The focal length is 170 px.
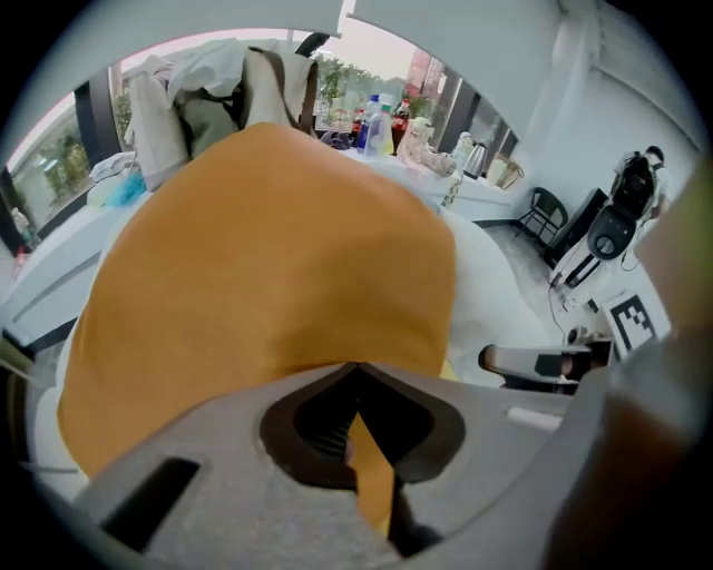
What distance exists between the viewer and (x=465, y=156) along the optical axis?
655mm

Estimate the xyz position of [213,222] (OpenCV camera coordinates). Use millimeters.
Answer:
(-118, -49, 109)

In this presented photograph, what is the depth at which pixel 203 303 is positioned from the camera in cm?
9.3

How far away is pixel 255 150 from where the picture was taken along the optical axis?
136 mm

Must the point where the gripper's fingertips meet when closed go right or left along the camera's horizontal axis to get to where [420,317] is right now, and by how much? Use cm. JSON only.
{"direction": "right", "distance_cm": 5.7}

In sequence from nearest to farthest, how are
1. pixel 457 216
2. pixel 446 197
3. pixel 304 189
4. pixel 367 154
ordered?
pixel 304 189 → pixel 457 216 → pixel 367 154 → pixel 446 197

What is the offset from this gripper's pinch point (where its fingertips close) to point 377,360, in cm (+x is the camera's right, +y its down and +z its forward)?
(0.9, 1.3, 2.2)

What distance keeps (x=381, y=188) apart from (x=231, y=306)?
7.66 inches

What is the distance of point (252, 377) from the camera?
93 mm

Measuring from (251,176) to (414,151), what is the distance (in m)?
0.717

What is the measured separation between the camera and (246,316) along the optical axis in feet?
0.335

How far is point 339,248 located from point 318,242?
19 millimetres

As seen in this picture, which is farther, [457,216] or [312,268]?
[457,216]

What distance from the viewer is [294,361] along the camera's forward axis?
107 mm

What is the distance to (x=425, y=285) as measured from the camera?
0.179 metres

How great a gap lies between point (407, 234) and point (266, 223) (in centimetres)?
14.3

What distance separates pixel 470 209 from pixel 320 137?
1.034 meters

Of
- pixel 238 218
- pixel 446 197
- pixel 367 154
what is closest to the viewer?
pixel 238 218

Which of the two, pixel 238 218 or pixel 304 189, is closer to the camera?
pixel 238 218

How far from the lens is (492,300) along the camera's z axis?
0.831 ft

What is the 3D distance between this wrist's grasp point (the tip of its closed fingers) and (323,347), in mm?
34

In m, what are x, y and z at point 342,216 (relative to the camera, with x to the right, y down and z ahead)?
(-0.014, -0.062, 0.154)

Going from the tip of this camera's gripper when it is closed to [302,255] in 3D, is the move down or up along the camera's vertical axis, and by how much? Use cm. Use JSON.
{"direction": "up", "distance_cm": 7.4}

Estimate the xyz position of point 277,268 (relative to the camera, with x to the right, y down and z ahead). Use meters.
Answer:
(-0.059, -0.009, 0.119)

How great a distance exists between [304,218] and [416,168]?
0.603 meters

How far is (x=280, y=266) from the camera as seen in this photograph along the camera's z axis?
0.120 meters

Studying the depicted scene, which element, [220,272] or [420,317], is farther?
[420,317]
